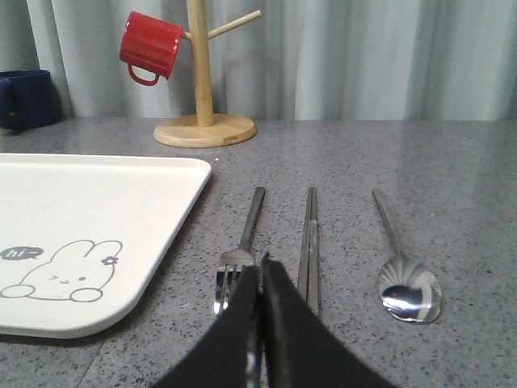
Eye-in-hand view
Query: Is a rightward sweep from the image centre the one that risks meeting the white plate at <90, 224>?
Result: no
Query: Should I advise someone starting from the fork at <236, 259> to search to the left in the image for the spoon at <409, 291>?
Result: no
